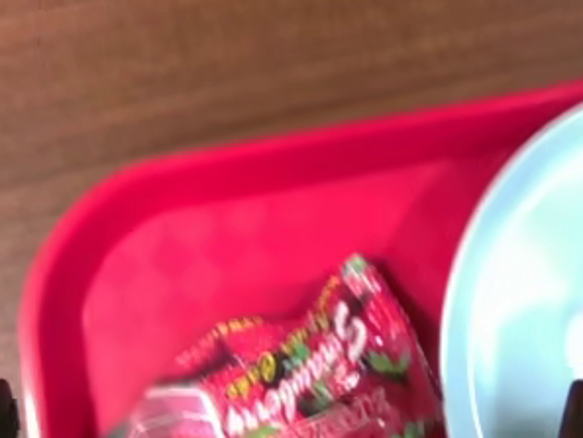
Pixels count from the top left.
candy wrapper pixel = (264, 403)
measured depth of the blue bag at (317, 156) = Not in view.
